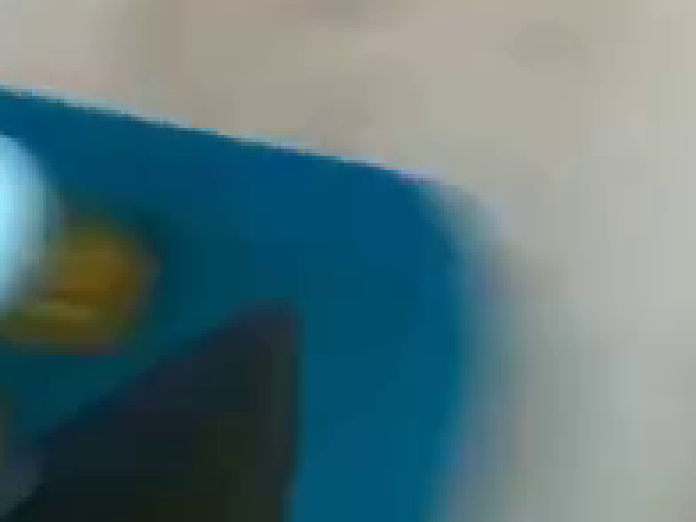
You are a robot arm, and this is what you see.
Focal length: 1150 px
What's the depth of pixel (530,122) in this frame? Approximately 28.9 cm.
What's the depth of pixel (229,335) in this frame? Approximately 9.9 cm.
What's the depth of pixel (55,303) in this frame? Approximately 27.2 cm.
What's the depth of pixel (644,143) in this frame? Approximately 27.8 cm.
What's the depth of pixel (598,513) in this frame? Approximately 26.2 cm.
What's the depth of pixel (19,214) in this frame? Approximately 25.3 cm.
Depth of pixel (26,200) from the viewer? Approximately 25.4 cm.
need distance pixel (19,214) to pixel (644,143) Approximately 14.6 cm.
